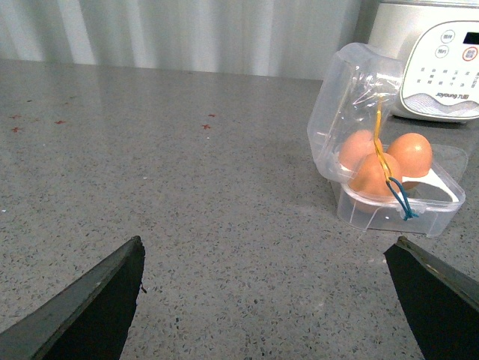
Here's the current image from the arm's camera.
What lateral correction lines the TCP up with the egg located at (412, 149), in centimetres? right: 15.2
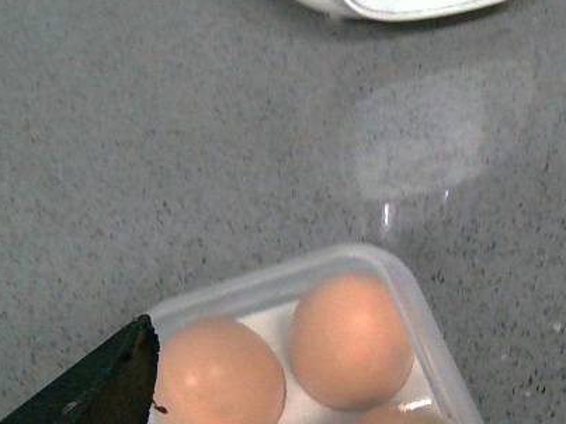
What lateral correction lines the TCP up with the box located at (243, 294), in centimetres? left: 3.6
